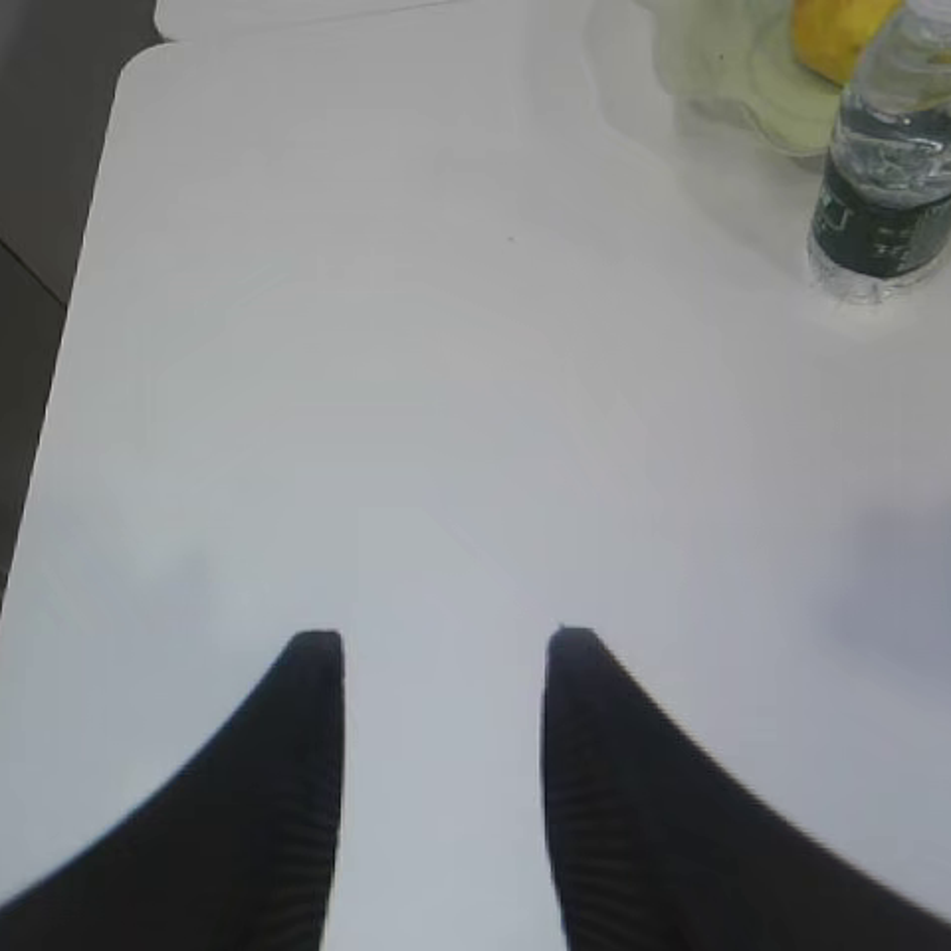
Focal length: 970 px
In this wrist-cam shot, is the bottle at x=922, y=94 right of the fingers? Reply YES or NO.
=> YES
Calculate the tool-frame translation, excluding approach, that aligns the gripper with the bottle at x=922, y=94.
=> 7.3 in right; 2.5 in up
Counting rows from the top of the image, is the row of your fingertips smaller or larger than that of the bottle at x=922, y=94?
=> larger
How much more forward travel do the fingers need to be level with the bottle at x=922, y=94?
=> approximately 11.8 in
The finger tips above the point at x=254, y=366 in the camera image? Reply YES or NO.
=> NO
